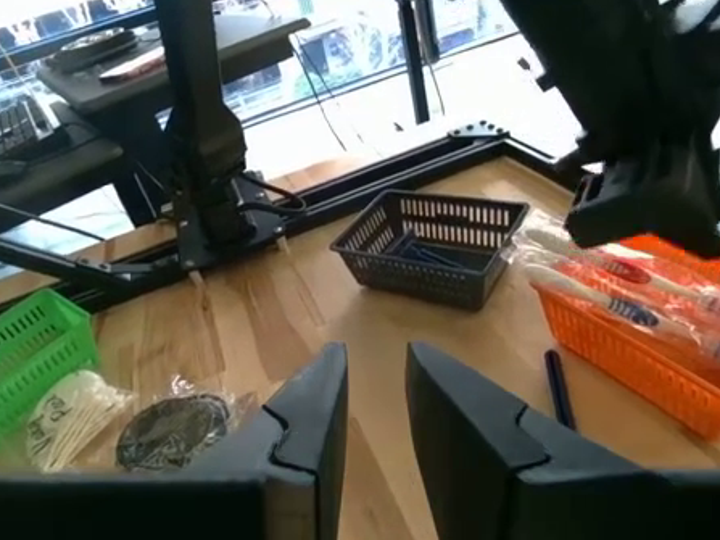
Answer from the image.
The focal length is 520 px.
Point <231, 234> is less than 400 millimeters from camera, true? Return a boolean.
False
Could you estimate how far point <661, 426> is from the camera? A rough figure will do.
340 millimeters
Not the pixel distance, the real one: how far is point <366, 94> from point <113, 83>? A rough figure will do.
2876 millimeters
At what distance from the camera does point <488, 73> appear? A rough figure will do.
3388 millimeters
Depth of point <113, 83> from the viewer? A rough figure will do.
898 millimeters
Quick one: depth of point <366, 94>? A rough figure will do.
3595 millimeters
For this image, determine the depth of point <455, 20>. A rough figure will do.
3529 millimeters
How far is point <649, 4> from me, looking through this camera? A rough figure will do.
249 millimeters
